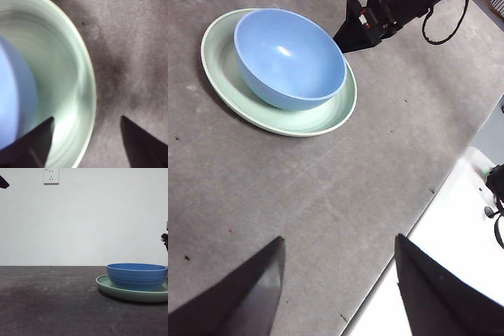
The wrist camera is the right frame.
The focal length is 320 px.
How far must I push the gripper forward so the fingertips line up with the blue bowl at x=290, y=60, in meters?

0.362 m

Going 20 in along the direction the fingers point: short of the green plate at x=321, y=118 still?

no

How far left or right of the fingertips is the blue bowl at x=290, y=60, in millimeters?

left: 72 mm

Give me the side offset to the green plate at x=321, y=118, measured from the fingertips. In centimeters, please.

left: 2.7 cm

